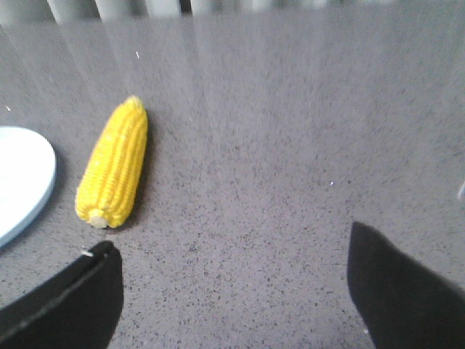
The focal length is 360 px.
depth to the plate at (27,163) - 40.6 centimetres
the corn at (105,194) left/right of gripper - left
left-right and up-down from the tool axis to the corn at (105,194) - left 11.4 centimetres, down 6.3 centimetres
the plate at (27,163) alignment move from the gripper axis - left 23.2 centimetres, down 6.8 centimetres
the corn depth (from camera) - 31.5 centimetres
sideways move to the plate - left 23.2 centimetres
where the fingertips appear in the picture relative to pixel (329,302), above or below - above
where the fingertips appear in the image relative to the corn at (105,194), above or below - below
